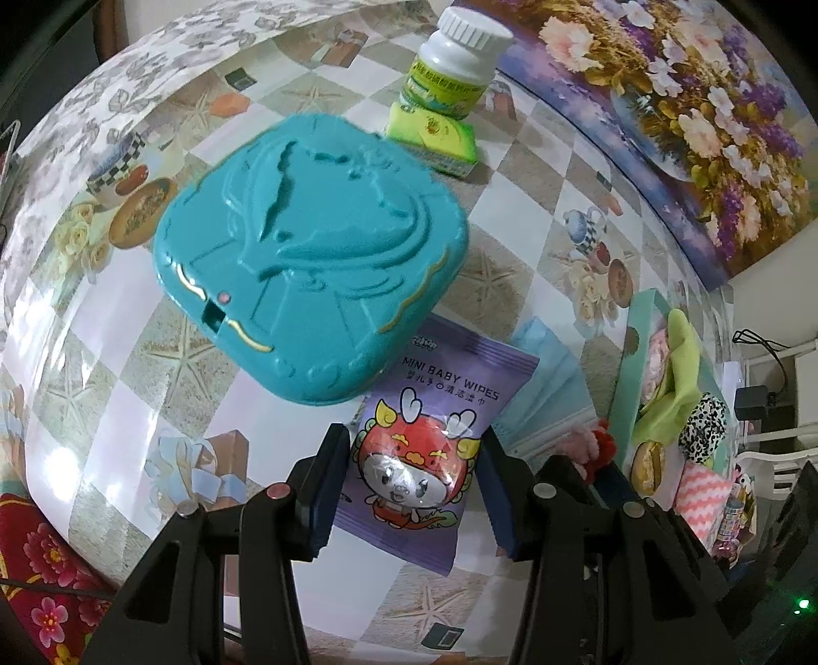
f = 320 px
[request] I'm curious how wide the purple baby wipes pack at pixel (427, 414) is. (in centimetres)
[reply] About 4.6 centimetres, judging by the image.
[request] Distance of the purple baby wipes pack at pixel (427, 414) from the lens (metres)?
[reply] The purple baby wipes pack at pixel (427, 414) sits about 0.112 metres away.
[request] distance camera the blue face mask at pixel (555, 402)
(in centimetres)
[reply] Its depth is about 17.0 centimetres.
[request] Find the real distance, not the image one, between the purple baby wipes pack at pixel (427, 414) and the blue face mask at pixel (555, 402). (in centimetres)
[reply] Straight line: 9.9 centimetres.
